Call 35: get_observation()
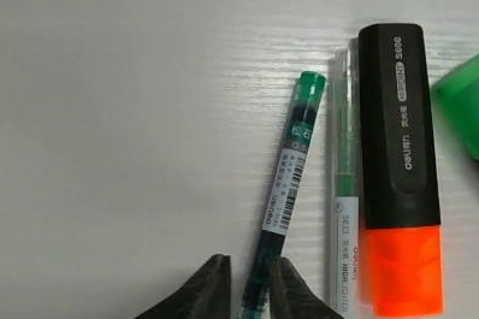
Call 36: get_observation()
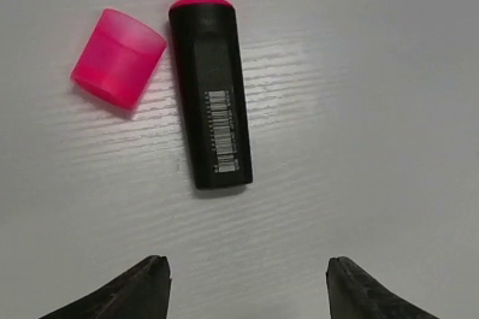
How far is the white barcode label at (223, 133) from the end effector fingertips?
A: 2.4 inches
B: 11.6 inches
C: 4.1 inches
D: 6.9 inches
A
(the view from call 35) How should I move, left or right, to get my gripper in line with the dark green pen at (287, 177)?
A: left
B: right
B
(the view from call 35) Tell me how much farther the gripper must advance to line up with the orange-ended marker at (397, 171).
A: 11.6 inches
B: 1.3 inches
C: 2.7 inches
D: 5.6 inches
B
